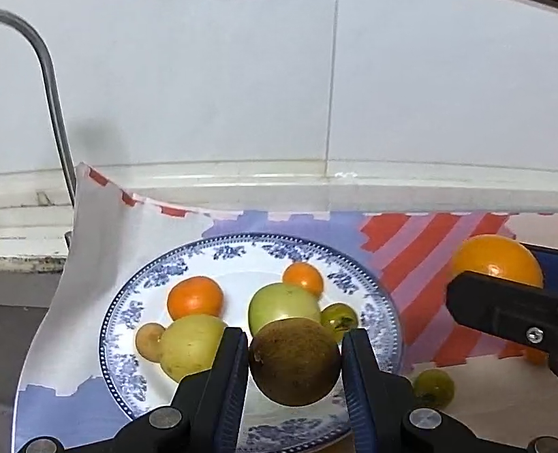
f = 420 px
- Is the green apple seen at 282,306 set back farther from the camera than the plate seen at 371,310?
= No.
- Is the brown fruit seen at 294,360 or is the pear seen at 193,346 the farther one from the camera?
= pear
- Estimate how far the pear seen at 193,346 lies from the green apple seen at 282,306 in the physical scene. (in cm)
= 6.4
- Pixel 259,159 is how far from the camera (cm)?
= 41.3
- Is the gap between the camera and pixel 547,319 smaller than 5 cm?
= No.
